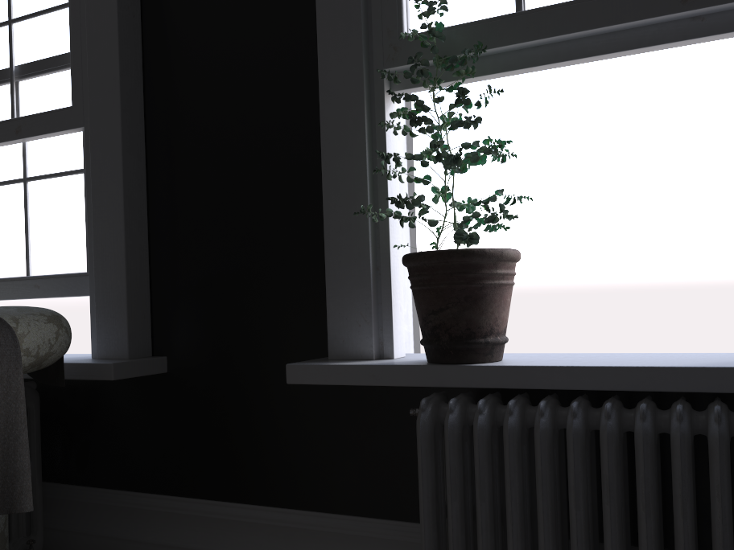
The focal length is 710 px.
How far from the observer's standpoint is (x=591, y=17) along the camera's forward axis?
215cm

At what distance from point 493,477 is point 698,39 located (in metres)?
1.41

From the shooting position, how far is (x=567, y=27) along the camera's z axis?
2.18 m

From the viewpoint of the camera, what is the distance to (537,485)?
1920mm

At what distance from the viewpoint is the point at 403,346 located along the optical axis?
249 centimetres

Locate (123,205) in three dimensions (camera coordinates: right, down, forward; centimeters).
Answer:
(-99, -28, 294)

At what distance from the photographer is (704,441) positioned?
2.08m

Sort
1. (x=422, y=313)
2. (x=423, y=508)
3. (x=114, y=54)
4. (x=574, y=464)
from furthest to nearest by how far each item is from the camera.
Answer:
1. (x=114, y=54)
2. (x=422, y=313)
3. (x=423, y=508)
4. (x=574, y=464)

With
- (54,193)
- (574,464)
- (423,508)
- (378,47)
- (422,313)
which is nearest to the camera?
(574,464)

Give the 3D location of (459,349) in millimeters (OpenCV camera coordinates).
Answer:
(278, 223, 2122)

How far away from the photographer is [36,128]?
3.21 meters

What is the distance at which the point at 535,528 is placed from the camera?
210 cm

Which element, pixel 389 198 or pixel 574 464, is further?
pixel 389 198

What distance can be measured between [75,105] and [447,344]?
201cm

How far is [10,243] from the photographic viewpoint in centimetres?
340

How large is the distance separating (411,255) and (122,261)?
4.48ft

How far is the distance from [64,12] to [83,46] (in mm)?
226

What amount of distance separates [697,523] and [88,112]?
109 inches

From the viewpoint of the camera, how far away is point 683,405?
71.6 inches

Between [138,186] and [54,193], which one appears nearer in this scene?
[138,186]

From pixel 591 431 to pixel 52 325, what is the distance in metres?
1.62

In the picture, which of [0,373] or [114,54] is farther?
[114,54]

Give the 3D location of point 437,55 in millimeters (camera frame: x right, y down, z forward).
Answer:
(218, -679, 2220)
